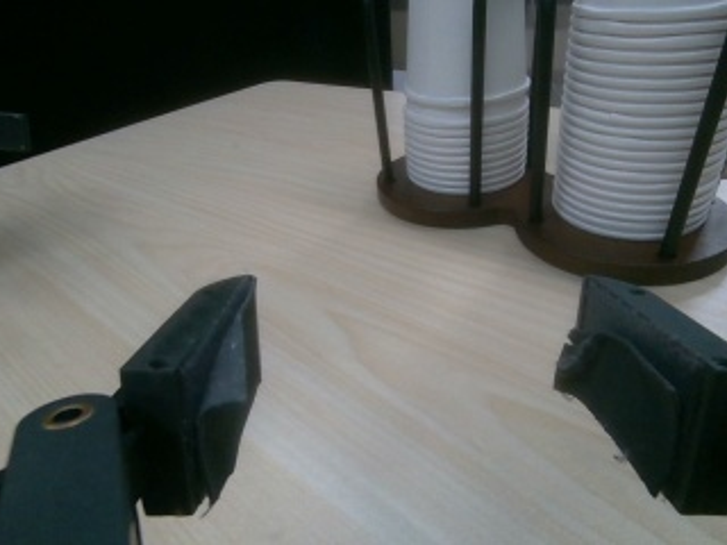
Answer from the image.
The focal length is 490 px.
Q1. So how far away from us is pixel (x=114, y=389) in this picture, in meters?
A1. Around 0.204 meters.

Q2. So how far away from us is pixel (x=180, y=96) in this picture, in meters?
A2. Around 1.078 meters.

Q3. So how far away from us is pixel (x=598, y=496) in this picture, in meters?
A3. Around 0.142 meters.

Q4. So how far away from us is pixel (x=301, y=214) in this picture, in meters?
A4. Around 0.320 meters.

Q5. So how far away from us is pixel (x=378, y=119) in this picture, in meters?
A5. Around 0.293 meters.

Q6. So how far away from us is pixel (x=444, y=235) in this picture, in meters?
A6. Around 0.275 meters.

